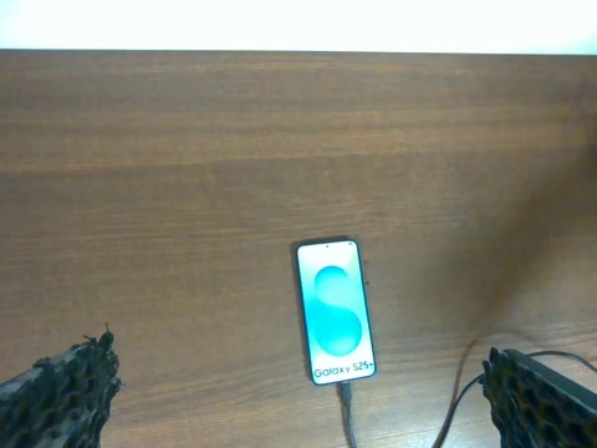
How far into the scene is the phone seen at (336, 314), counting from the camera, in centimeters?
46.5 centimeters

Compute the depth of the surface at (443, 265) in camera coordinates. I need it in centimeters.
51.0 centimeters

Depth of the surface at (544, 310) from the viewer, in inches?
20.5 inches

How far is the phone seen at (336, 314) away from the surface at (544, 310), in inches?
11.2 inches

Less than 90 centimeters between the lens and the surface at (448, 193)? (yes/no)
yes

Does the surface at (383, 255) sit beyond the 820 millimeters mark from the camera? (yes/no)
no

